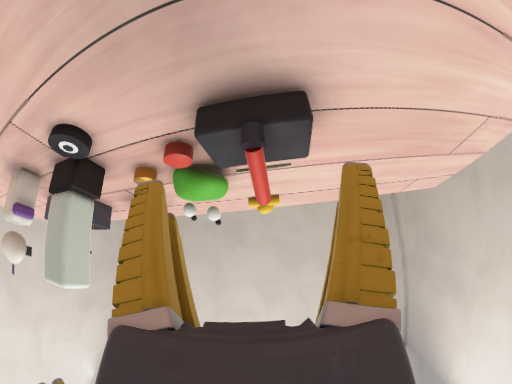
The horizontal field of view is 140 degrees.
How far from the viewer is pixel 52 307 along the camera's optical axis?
95.5 cm

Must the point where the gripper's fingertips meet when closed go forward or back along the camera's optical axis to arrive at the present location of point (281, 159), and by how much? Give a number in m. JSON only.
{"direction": "forward", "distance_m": 0.067}

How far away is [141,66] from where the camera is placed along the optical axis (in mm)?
122

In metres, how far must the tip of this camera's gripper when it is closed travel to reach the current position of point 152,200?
0.068

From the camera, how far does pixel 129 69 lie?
12.1cm

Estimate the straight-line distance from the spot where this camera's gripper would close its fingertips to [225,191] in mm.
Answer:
164

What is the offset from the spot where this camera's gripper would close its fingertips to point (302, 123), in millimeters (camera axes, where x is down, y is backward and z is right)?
(-57, -9, 39)

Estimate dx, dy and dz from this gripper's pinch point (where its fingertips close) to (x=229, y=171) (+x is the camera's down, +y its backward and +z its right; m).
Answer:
(-0.034, -0.169, -0.038)

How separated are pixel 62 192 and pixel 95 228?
30.6 cm

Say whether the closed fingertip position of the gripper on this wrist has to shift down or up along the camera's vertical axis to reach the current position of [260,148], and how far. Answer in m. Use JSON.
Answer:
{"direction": "up", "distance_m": 0.035}

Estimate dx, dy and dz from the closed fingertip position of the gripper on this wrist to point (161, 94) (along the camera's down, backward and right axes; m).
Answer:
(-0.087, -0.007, -0.079)

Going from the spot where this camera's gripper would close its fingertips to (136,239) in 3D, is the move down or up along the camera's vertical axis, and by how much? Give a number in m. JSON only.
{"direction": "down", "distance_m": 0.019}

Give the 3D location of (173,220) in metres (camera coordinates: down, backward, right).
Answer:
(0.021, -0.146, -0.061)

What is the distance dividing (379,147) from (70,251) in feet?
1.450

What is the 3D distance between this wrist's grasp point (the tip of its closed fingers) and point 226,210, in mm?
404

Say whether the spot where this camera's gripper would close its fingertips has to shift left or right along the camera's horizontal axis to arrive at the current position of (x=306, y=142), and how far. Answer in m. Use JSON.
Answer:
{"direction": "right", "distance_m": 0.048}

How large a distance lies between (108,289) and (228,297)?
1.341 metres

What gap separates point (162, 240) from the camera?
0.282 feet

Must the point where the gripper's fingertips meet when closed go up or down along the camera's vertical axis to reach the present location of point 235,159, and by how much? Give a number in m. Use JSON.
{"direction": "up", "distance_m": 0.035}

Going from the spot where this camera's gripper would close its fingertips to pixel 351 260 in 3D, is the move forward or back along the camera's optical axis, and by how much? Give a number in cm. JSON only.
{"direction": "back", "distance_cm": 8.0}
